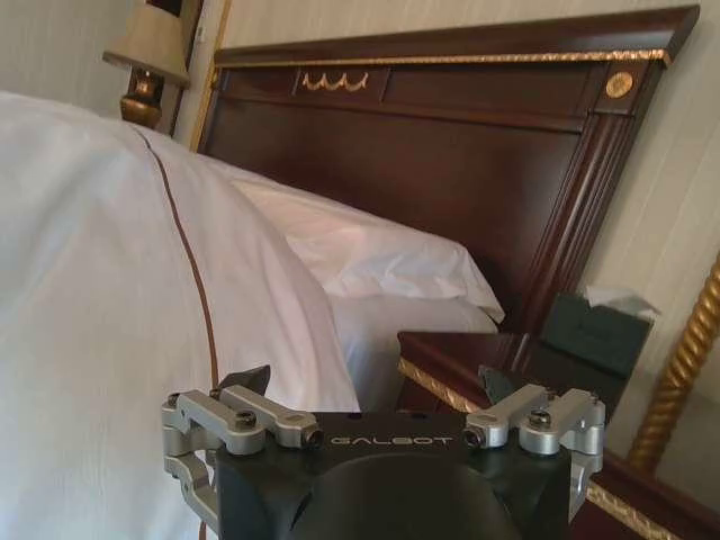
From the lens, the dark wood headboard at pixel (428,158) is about 122 cm away.
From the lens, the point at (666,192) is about 88 cm away.
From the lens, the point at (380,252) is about 85 cm away.
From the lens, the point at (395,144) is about 130 cm away.
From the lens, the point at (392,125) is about 131 cm away.
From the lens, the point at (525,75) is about 105 cm away.
